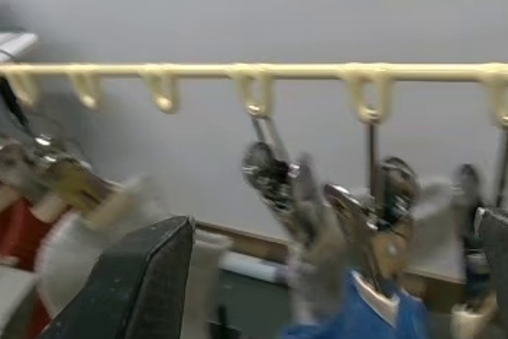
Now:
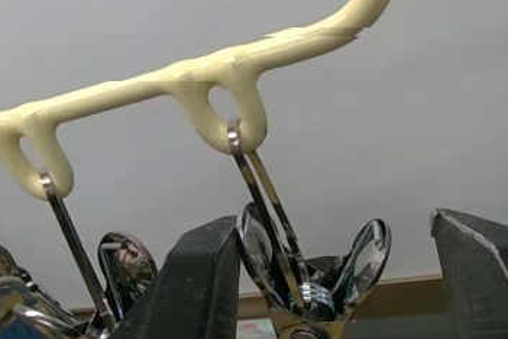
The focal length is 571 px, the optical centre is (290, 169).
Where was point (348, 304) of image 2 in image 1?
moved
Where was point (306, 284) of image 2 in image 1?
moved
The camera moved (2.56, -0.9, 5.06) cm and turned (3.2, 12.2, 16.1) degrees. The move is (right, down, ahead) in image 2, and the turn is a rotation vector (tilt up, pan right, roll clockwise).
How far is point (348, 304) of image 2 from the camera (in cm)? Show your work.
Same point in image 1: it moved, so can't triangulate
Depth by eye ≈ 11.9 cm
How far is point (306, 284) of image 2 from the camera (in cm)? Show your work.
Same point in image 1: it moved, so can't triangulate
Depth by eye ≈ 12.0 cm
